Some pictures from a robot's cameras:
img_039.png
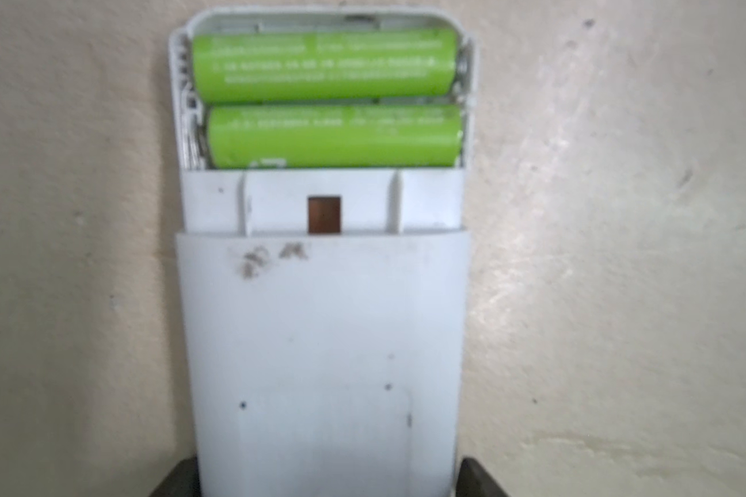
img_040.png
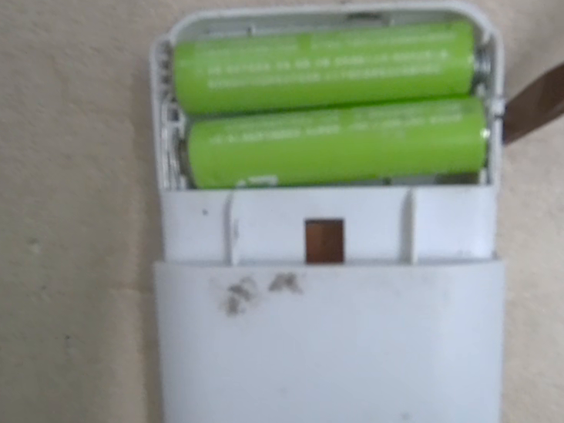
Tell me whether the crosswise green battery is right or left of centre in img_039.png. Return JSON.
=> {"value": "left"}
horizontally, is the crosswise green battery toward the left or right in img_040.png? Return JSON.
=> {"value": "right"}
